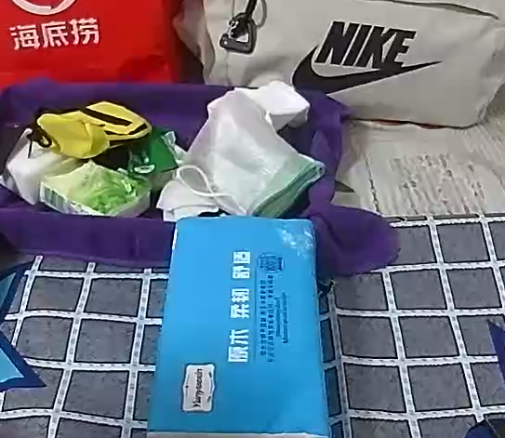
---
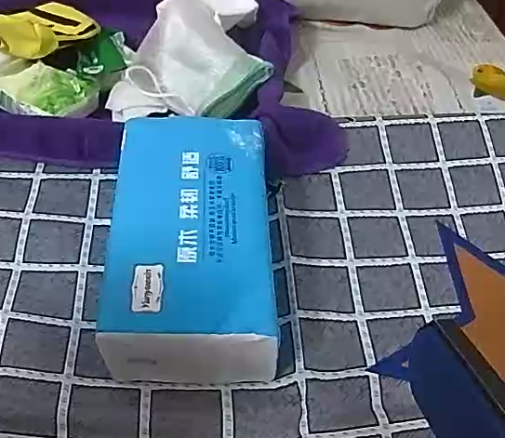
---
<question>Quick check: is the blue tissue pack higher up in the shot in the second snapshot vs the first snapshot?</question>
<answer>yes</answer>
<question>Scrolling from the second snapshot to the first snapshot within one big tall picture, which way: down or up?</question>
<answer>up</answer>
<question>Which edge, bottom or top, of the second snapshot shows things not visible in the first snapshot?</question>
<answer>bottom</answer>
